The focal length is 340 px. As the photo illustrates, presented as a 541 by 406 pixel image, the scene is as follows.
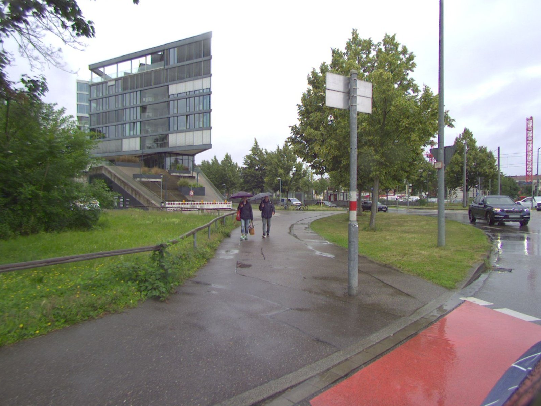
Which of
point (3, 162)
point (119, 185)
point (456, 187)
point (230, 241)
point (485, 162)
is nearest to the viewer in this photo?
point (230, 241)

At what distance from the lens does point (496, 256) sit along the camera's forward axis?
911cm

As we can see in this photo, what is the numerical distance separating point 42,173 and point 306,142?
18.6m

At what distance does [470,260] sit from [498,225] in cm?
1331

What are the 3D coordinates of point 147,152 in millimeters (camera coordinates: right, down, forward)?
(-23836, -9331, 63710)

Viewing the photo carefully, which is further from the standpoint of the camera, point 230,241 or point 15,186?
point 15,186

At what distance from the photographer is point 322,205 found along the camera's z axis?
52650mm

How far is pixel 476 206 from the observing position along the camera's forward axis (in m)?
21.9

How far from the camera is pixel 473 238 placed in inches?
476

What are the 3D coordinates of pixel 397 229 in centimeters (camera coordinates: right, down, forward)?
(608, 125, 1658)

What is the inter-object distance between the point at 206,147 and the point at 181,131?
246 inches

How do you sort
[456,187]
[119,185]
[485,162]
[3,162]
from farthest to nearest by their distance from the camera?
[456,187] > [485,162] > [119,185] > [3,162]

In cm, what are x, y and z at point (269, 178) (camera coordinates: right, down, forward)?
(-17, -411, 5889)

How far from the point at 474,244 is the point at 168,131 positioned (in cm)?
5740

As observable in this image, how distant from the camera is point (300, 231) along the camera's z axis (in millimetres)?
16030

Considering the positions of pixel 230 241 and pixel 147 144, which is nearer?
pixel 230 241

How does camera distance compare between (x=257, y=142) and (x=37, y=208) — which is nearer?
(x=37, y=208)

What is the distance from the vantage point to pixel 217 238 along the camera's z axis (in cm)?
1121

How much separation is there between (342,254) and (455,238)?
5797 mm

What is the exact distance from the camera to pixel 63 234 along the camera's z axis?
13033 millimetres

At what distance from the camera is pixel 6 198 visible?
45.6 ft

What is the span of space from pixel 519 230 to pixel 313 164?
12234mm

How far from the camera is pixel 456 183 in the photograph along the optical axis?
69.4m
